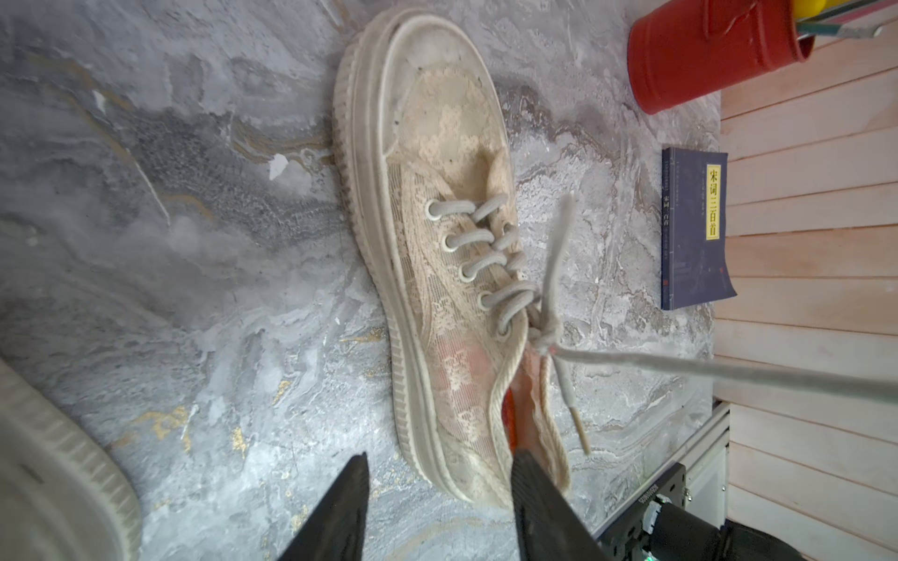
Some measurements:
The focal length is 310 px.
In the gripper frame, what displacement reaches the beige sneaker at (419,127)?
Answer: left 1.0 centimetres, up 8.4 centimetres and forward 10.2 centimetres
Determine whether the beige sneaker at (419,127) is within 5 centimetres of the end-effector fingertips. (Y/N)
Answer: N
